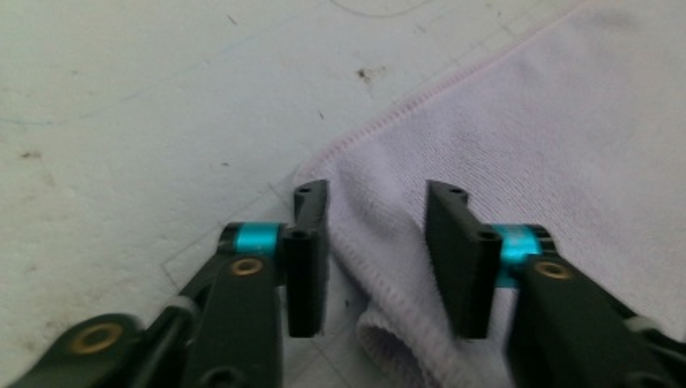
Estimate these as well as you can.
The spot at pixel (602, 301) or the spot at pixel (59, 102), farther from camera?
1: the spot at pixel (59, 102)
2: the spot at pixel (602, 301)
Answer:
1
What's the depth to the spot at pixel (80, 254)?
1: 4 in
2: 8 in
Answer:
1
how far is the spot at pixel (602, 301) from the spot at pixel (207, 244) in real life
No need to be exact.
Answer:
4 in
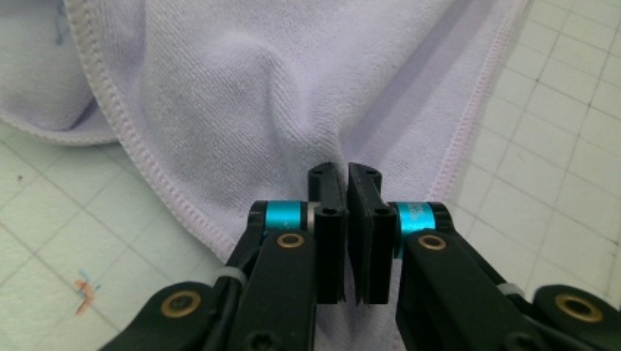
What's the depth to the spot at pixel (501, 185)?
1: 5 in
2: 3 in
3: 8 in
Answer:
1
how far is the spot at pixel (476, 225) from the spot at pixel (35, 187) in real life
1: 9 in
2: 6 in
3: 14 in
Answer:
2
